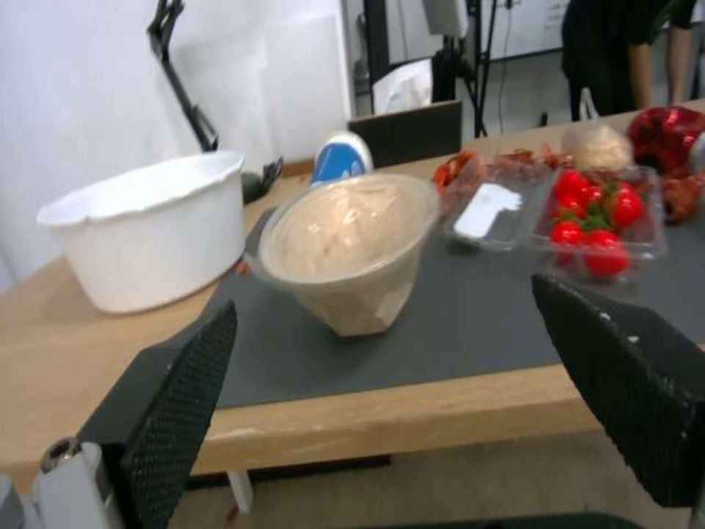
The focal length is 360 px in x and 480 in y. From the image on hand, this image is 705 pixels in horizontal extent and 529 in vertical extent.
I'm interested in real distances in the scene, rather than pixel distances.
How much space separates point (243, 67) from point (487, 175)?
56.3 cm

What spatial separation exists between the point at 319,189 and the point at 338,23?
1.535 feet

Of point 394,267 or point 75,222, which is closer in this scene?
point 394,267

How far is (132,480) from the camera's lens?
0.223 feet

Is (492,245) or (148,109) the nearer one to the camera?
(492,245)

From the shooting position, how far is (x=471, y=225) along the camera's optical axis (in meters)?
0.383

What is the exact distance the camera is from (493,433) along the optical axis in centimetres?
22.2

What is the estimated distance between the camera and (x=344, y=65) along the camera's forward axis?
763 millimetres

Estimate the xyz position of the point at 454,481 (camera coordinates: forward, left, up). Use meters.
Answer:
(1.043, -0.302, -0.468)

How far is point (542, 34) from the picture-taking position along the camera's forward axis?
7.730ft

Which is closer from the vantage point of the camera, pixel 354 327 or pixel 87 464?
pixel 87 464

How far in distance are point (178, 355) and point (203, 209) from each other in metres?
0.325

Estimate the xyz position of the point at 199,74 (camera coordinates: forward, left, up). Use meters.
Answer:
(0.786, 0.334, 0.318)

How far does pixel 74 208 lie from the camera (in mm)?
440

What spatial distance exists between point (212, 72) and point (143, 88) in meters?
0.158

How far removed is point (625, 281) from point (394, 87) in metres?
0.554

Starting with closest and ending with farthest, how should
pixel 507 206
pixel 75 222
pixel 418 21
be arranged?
pixel 75 222, pixel 507 206, pixel 418 21

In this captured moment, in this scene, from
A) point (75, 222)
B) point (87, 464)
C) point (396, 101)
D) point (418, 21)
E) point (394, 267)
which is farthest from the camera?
point (418, 21)

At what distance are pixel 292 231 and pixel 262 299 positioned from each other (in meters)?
0.076

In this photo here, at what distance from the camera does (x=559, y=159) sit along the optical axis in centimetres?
48.3

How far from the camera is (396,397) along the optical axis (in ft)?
0.787

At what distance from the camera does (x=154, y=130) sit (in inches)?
32.25

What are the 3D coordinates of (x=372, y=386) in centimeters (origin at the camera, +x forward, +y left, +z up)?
(25.1, -1.5, -6.2)
